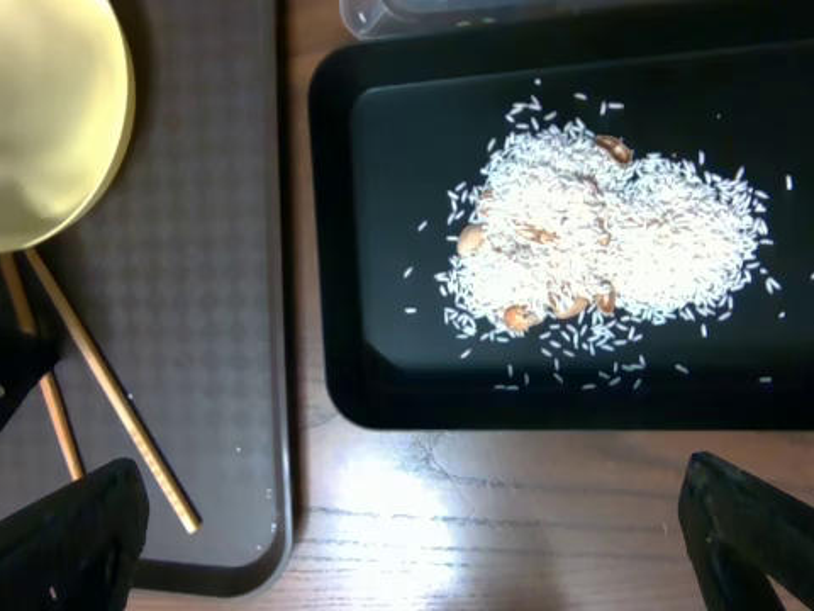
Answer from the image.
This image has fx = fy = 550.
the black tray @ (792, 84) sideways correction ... right: 18 cm
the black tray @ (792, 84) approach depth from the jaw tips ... 21 cm
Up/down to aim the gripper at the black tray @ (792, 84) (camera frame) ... up
